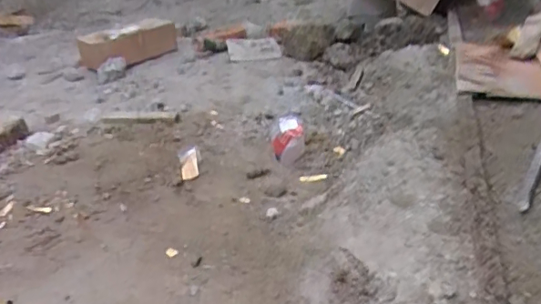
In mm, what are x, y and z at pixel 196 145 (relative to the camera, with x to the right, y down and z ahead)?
(-186, -17, 1306)

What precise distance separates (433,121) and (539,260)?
506 mm

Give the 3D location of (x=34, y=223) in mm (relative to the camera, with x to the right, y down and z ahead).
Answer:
(-476, 144, 1051)

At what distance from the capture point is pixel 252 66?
180.3 cm

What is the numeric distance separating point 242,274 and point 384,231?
251 mm

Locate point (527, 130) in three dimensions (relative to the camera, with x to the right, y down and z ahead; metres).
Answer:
(0.516, -0.043, 1.047)

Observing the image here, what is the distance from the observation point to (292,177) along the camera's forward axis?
3.823 feet

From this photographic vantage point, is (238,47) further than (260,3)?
No

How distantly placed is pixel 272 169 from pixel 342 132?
0.234m

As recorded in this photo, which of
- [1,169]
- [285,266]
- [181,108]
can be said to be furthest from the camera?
[181,108]

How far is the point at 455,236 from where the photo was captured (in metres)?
0.811

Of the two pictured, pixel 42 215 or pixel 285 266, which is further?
pixel 42 215

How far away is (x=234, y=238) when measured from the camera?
0.980 metres

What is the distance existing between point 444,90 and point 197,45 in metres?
0.998

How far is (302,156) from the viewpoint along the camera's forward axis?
1.241 meters

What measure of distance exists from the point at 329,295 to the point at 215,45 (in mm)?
1382

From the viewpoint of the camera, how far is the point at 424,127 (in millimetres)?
1134

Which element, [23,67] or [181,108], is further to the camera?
[23,67]

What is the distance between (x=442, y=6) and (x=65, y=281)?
5.454 ft

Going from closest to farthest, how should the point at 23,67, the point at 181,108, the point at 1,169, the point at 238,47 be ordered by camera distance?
1. the point at 1,169
2. the point at 181,108
3. the point at 23,67
4. the point at 238,47

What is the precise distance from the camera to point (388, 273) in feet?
2.589

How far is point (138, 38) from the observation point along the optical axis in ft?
6.754

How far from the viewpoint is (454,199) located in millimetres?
878
